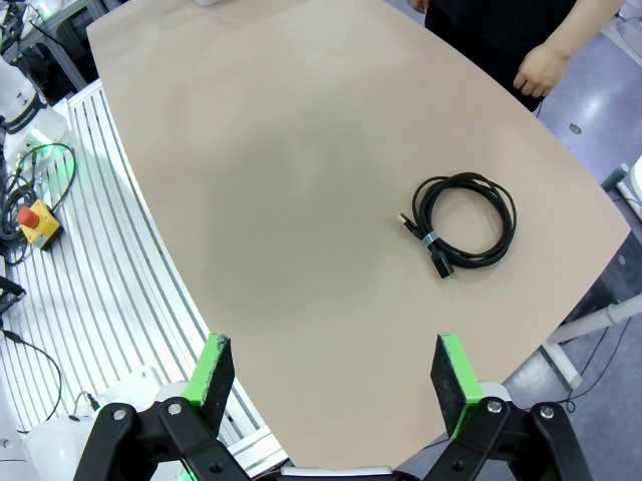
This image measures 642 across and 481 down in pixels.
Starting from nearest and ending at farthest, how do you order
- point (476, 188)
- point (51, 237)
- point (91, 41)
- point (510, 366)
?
point (510, 366), point (476, 188), point (51, 237), point (91, 41)

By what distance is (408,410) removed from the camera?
0.368 m

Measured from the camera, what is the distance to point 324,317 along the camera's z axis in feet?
1.351

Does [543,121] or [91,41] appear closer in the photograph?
[91,41]

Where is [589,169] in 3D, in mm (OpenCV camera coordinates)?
(1427, -422, 1518)

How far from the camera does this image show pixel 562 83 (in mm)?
1746

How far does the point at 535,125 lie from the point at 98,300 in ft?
2.751

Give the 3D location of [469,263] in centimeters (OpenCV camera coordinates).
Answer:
(17.8, 1.7, 41.1)

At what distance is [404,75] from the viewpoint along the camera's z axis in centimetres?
54.7

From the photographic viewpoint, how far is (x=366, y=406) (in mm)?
372

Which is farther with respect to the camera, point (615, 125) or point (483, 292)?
point (615, 125)

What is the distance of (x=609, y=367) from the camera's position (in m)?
1.145

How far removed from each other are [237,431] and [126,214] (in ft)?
1.521

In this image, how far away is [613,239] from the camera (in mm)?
425

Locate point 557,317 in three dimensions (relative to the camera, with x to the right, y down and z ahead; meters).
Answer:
(0.305, 0.089, 0.393)

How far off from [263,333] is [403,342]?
162 millimetres

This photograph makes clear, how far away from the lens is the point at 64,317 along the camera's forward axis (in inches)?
22.74

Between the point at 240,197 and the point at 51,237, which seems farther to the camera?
the point at 51,237

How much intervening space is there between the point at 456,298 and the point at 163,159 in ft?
1.520

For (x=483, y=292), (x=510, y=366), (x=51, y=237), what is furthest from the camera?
(x=51, y=237)

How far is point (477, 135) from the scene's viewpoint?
0.497 metres

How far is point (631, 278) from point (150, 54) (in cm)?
152.0

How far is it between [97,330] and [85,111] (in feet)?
2.031
